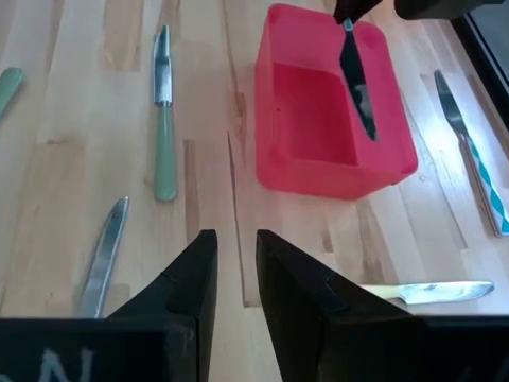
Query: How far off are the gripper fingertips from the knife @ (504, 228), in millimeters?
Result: 366 millimeters
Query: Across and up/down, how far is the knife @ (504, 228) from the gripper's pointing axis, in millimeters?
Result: right 282 millimeters; down 102 millimeters
